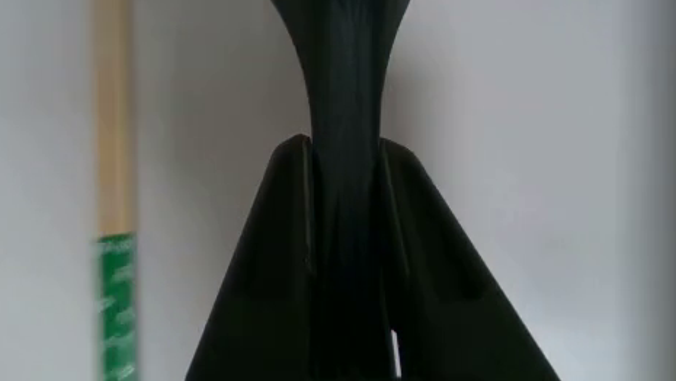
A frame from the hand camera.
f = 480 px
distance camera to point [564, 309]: 190 mm
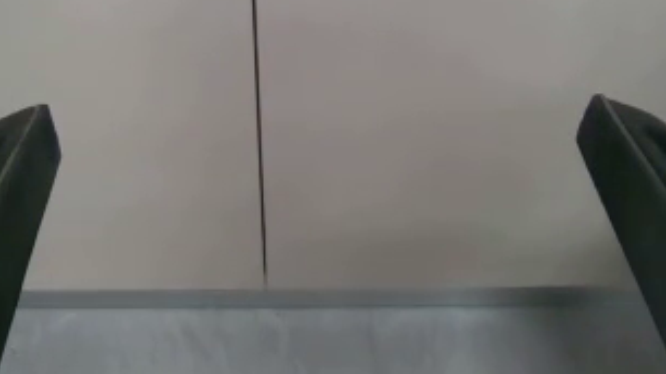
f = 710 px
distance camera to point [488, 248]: 761 mm
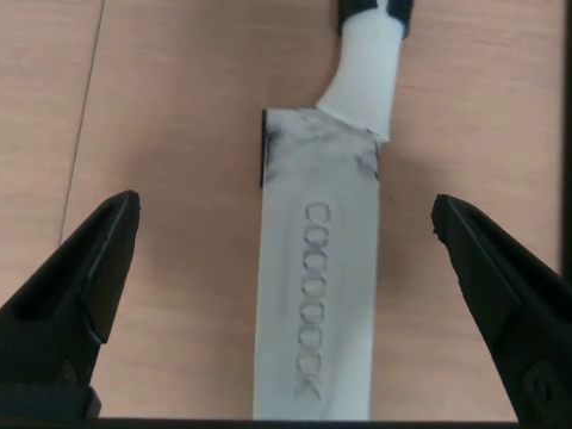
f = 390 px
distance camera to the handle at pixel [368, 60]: 153 mm
